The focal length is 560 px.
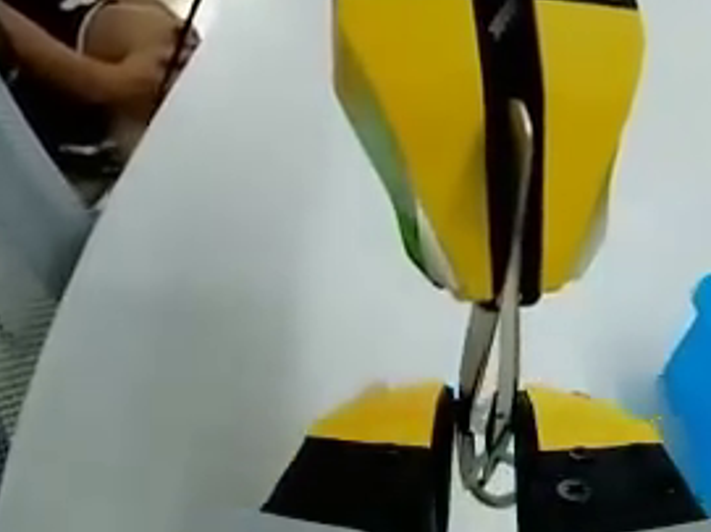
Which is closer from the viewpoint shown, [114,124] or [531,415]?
[531,415]

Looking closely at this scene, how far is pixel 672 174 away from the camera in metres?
0.299

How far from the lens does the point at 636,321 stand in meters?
0.227

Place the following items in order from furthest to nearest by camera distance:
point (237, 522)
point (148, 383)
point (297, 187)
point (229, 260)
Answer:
point (297, 187) → point (229, 260) → point (148, 383) → point (237, 522)

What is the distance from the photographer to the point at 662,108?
0.354m

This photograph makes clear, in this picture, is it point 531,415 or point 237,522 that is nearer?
point 237,522

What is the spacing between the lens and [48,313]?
9.82 inches

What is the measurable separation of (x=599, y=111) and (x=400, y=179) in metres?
0.032

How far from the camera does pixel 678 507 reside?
0.063 metres

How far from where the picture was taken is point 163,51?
68.8 cm

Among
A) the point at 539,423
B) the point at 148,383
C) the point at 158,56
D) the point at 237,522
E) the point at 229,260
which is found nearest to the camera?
the point at 237,522

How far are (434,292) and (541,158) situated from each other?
167 mm

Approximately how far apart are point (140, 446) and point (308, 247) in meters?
0.121

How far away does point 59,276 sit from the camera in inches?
10.24

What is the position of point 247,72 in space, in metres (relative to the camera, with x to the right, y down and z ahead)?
(-0.080, -0.131, 0.369)

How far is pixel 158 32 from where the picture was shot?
0.688 m

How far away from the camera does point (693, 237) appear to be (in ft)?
0.857

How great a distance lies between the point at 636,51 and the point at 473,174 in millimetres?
35

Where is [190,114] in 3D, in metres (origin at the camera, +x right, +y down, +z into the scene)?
(-0.107, -0.089, 0.331)

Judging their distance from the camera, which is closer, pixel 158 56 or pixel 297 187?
pixel 297 187

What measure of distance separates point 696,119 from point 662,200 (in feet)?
0.396

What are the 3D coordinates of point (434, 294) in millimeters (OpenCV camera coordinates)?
(34, 13, 241)

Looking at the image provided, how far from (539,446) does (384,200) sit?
0.209m
